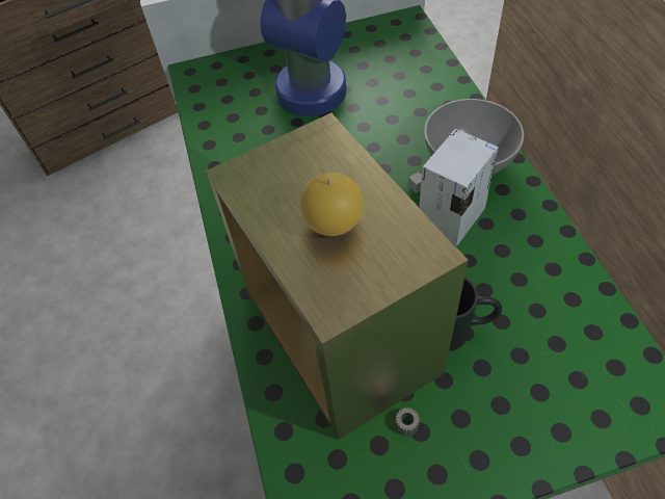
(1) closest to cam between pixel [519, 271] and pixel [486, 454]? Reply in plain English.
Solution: Pixel [486, 454] is closest.
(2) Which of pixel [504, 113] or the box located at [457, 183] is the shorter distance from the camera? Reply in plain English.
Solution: Closer: the box located at [457, 183]
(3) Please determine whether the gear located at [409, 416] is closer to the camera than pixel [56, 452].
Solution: yes
